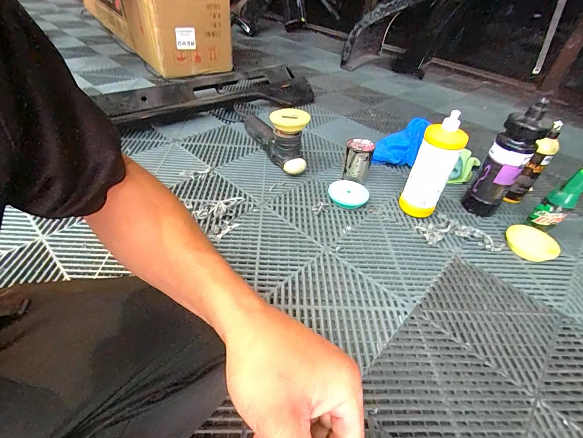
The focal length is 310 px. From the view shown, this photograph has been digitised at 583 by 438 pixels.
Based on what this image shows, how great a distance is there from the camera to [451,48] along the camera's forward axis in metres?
2.250

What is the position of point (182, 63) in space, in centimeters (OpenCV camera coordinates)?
(-47.7, -67.7, 134.0)

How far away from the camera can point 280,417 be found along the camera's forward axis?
0.175 metres

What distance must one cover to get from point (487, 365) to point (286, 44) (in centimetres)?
202.8

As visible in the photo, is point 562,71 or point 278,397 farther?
point 562,71

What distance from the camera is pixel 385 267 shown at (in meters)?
0.611

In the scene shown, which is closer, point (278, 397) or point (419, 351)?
point (278, 397)

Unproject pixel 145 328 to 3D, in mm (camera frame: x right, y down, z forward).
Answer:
(-163, 122, 343)

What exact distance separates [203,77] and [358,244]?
1089 millimetres

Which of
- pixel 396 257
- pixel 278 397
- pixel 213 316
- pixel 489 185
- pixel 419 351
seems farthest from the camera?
pixel 489 185

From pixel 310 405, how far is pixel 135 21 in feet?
5.444

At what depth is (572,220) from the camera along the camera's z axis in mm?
782

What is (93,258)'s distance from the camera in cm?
57.6

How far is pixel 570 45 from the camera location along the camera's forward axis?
4.259 feet

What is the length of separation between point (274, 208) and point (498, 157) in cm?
51.7

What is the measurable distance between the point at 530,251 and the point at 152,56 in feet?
5.028

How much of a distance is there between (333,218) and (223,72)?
3.434ft

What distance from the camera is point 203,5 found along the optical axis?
4.162ft

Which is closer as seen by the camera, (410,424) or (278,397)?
(278,397)

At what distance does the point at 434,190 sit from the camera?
683 millimetres

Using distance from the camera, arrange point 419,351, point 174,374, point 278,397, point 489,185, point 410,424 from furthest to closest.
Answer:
1. point 489,185
2. point 419,351
3. point 410,424
4. point 174,374
5. point 278,397

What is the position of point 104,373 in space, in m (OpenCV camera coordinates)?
(-0.186, 0.154, 0.305)

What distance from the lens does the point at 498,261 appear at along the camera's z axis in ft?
2.141
